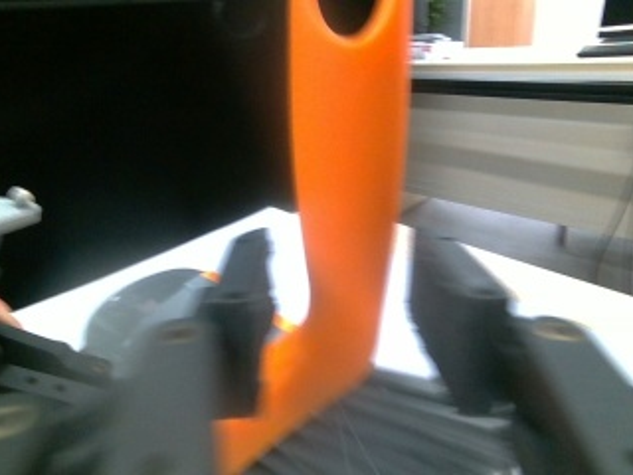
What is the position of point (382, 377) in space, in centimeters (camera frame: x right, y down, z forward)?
(4.8, 10.2, 31.5)

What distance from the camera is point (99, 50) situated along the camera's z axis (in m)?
1.098

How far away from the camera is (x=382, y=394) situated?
30.0 centimetres

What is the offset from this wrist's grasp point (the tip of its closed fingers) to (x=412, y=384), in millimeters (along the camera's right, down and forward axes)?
(63, 98, 193)

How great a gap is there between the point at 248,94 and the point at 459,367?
1470 millimetres

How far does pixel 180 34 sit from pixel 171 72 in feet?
0.377

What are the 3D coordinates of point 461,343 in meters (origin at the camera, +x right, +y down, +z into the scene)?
(0.025, 0.018, 0.075)

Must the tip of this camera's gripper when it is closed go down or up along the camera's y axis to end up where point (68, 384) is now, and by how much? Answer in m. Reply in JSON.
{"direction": "down", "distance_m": 0.047}

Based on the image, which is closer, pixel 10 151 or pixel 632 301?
pixel 632 301

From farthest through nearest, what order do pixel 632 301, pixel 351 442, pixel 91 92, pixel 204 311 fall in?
pixel 91 92 → pixel 632 301 → pixel 351 442 → pixel 204 311

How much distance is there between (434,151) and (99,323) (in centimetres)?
137.0

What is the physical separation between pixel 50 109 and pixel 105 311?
930mm

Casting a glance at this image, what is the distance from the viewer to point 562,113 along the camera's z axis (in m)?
1.233

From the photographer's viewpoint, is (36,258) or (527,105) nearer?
(36,258)

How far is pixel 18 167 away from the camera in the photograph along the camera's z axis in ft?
3.375

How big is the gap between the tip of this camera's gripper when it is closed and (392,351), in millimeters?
246

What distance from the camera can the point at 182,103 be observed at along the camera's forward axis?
1281 millimetres

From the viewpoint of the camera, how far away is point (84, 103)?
109.9cm

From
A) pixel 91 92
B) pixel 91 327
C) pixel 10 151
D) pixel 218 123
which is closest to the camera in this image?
pixel 91 327

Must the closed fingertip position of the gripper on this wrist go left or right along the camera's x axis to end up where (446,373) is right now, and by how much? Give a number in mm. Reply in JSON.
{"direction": "right", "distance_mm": 19}

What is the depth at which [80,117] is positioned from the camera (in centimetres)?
109.8

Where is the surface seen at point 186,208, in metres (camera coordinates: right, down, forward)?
(-0.412, -0.091, 1.352)

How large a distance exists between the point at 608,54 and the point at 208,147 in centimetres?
117.4

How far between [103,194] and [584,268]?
1.610 meters

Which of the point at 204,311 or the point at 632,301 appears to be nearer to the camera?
the point at 204,311

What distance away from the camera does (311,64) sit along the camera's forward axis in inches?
3.23

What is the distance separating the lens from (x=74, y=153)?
110.5 cm
